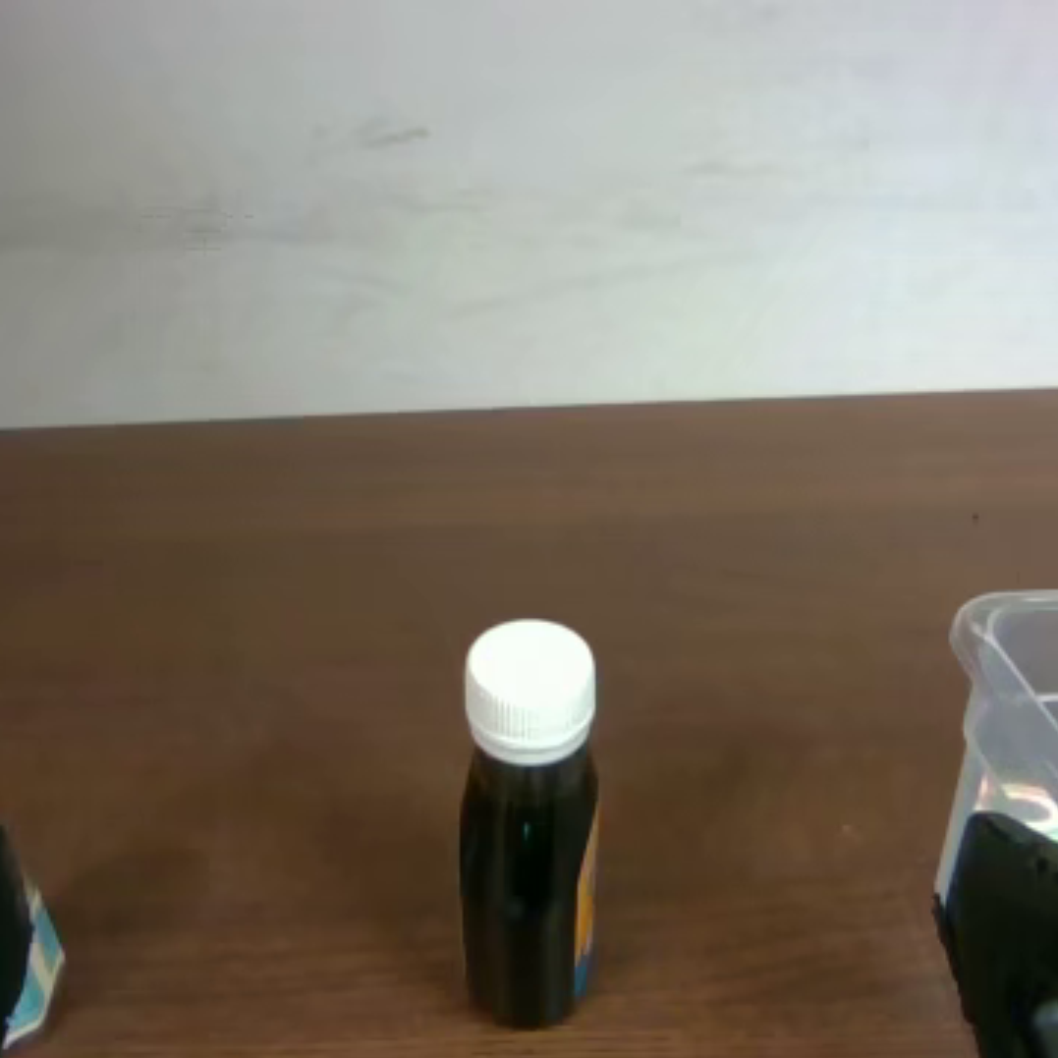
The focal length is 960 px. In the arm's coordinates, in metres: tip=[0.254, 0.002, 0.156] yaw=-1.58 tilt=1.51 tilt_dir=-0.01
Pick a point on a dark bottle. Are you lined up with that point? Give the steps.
Dark bottle: at (529, 808)
Going straight down, the gripper lands: below the picture
Gap right in the picture ≈ 0.006 m
Gap up in the picture ≈ 0.093 m
Picture right, in the arm's axes = (cos(yaw), sin(yaw)) = (cos(-1.58), sin(-1.58)) = (-0.009, -1.000)
Picture up, in the arm's axes = (-sin(yaw), cos(yaw)) = (1.000, -0.009)
Move = gap right × picture right + gap up × picture up = 0.006 × (-0.009, -1.000) + 0.093 × (1.000, -0.009) = (0.093, -0.007) m
New position = tip + move = (0.254, 0.002) + (0.093, -0.007) = (0.347, -0.005) m
Distance to move = √(0.093² + (-0.007)²) = 0.093 m
Lined up (within 0.02 m)? 0.093 ≥ 0.02, so no
